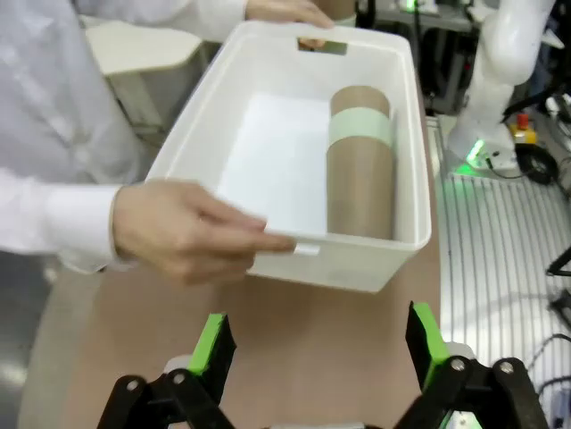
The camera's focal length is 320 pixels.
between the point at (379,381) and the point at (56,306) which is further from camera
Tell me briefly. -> Farther: the point at (56,306)
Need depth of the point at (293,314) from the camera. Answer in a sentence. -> That's 49.1 cm.
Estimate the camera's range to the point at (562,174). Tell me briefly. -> 74.8 cm or so.
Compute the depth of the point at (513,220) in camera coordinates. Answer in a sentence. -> The depth is 70.5 cm.
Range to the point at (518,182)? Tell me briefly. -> Roughly 76.5 cm.
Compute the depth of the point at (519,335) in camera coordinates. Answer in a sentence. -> The depth is 55.4 cm.
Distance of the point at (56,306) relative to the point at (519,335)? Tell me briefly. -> Looks like 204.4 cm.
